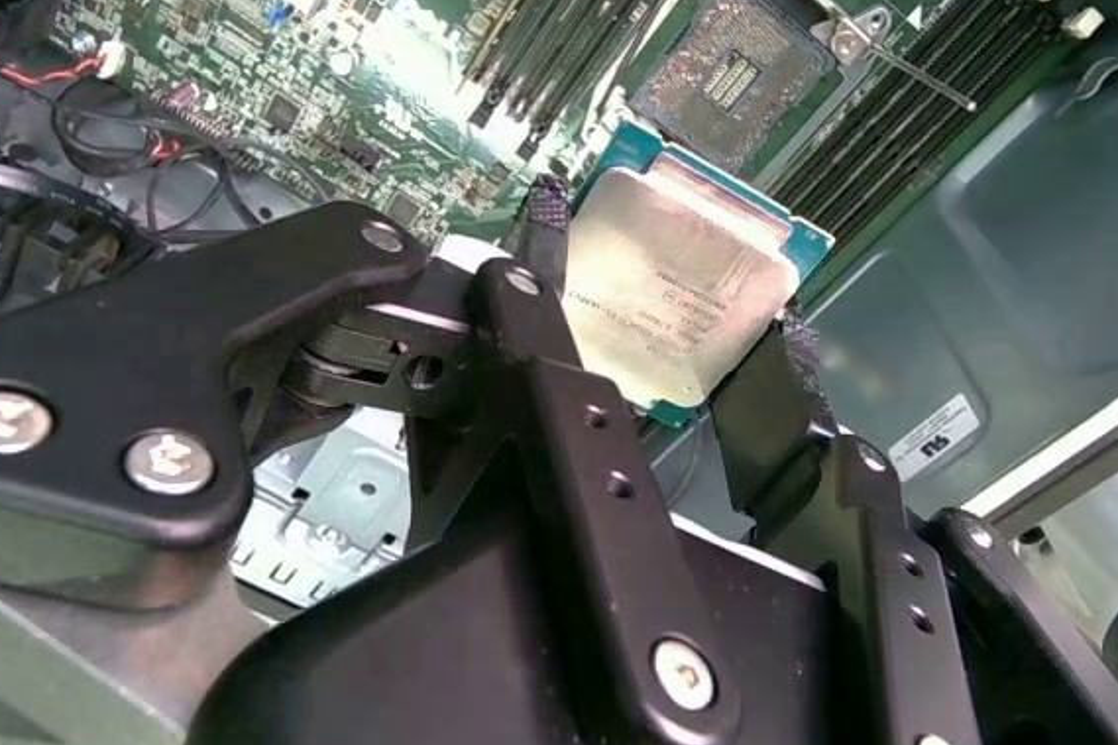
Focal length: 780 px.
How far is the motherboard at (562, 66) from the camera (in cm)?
29.0
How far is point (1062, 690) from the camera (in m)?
0.090
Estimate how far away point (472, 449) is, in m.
0.095
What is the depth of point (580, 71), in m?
0.285
